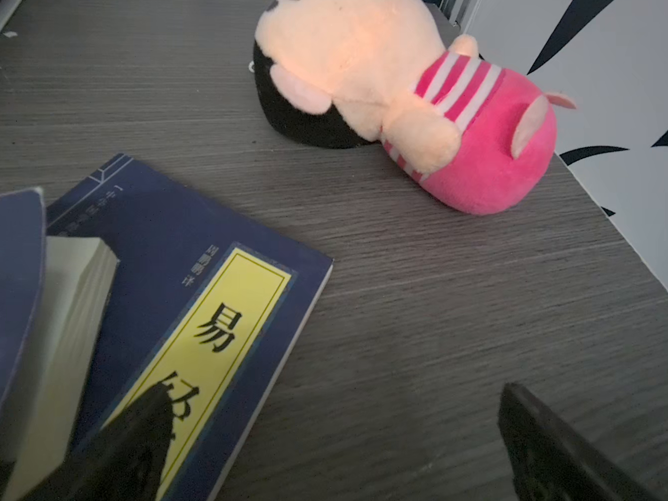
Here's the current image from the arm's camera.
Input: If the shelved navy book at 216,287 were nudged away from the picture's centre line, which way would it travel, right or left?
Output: left
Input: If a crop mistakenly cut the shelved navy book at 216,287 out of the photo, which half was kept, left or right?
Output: right
